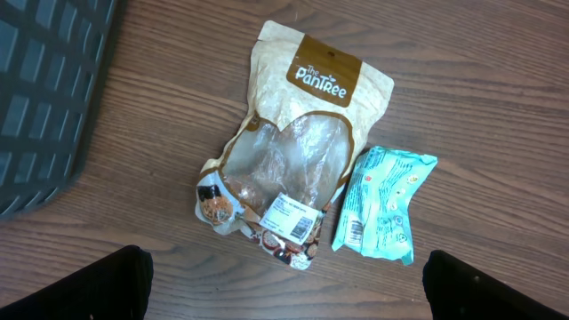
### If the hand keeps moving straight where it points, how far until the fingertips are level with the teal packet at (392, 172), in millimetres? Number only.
181

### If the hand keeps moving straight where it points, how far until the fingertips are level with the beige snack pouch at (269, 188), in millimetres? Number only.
164

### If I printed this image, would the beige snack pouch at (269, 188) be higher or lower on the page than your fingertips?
higher

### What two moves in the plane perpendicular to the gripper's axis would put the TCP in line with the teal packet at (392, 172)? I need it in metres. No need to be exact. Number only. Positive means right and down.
[+0.11, +0.06]

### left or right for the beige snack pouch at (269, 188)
left

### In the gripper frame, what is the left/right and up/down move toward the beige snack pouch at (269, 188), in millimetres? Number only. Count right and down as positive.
[-14, +71]

